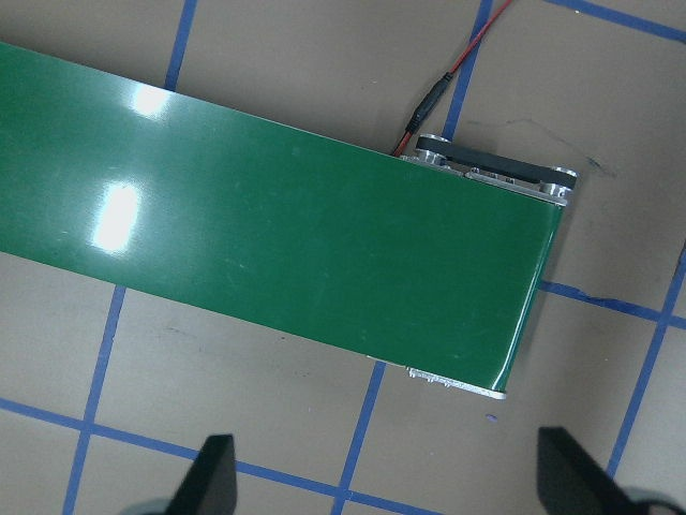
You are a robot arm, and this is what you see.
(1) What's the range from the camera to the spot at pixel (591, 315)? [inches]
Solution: About 17.7 inches.
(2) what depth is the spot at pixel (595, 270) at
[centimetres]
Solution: About 44.6 centimetres.
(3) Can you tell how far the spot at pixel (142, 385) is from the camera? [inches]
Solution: About 17.9 inches.
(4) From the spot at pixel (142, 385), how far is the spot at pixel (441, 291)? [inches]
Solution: About 11.3 inches.
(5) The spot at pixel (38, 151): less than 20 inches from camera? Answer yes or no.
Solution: Yes.
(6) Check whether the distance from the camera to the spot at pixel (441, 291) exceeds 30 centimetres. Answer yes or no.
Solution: Yes.
